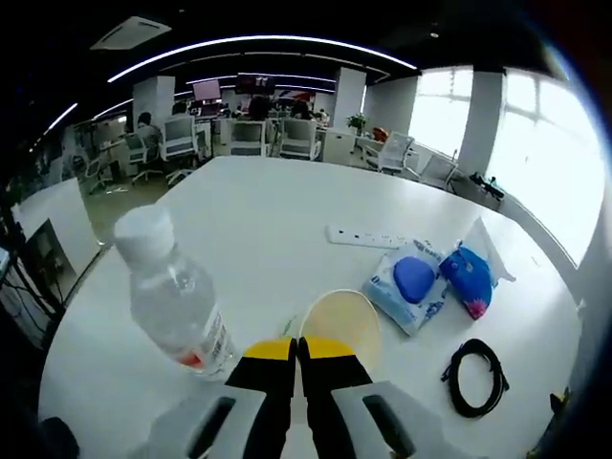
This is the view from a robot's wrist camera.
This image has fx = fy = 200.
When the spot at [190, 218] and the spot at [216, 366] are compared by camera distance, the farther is the spot at [190, 218].
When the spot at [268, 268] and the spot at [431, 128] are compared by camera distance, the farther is the spot at [431, 128].
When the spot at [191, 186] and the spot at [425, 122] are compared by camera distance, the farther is the spot at [425, 122].
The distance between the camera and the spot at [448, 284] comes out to 12.2 inches.
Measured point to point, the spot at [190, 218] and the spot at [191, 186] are 8.1 inches apart.
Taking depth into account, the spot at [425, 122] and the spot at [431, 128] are 12.2 inches apart.
